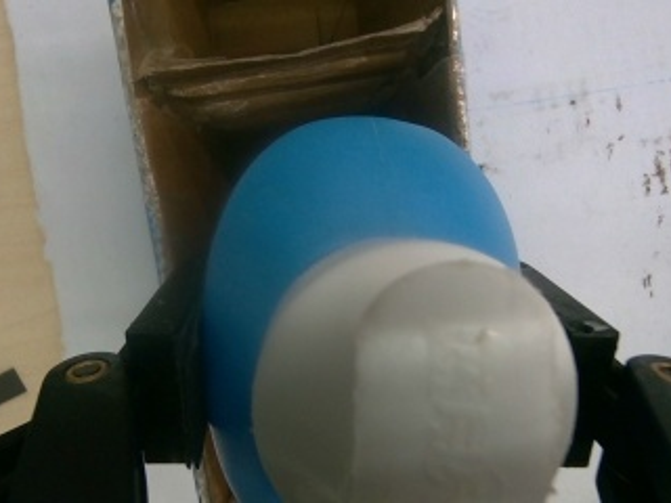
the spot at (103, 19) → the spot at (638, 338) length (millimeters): 435
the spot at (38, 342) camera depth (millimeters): 322
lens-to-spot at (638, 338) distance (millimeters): 339
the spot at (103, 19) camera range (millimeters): 295
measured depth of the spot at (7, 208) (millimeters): 310
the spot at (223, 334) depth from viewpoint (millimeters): 78
